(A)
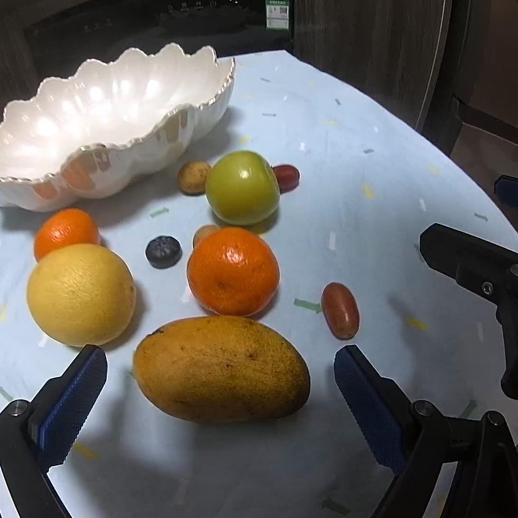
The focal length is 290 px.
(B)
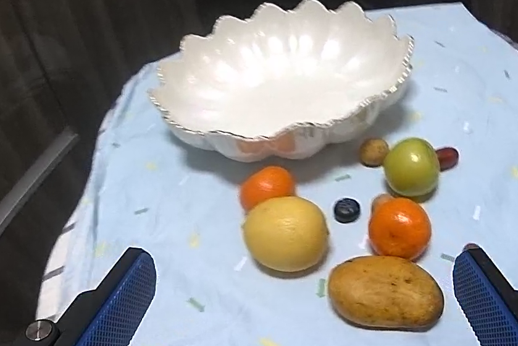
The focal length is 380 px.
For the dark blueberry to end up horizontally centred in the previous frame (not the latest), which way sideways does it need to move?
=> right
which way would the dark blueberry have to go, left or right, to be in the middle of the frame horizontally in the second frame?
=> left
